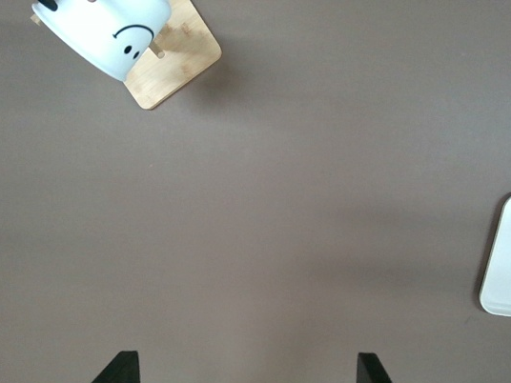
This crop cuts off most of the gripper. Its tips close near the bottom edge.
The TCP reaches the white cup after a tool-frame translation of 134 mm to the left, 226 mm up and 183 mm forward.
